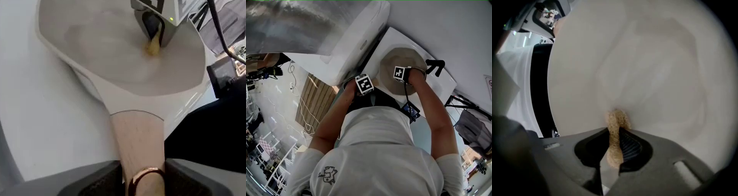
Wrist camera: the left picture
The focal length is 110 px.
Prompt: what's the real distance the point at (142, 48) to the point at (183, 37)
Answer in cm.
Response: ~10.3 centimetres

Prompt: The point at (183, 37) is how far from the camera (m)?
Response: ~0.232 metres

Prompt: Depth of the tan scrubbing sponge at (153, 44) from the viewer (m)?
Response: ~0.240 metres

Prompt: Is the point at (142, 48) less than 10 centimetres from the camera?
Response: nope

